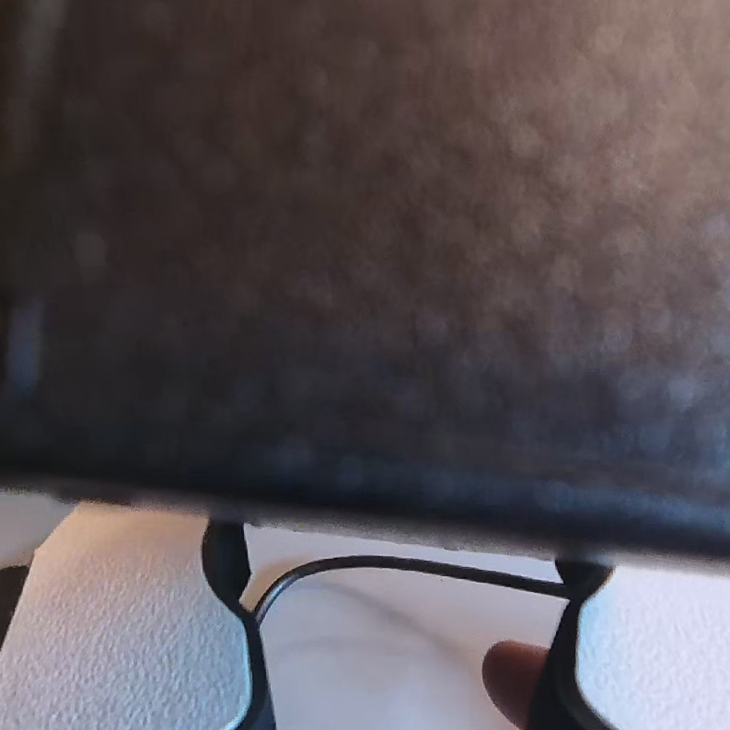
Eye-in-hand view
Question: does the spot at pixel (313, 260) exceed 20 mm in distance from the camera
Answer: Yes.

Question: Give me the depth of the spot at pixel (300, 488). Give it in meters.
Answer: 0.039 m.

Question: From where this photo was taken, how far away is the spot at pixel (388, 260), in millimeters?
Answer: 40 mm.

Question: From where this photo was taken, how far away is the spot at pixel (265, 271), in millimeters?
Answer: 40 mm.

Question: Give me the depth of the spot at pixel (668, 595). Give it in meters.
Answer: 0.081 m.

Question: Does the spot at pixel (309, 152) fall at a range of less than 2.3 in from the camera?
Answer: Yes.

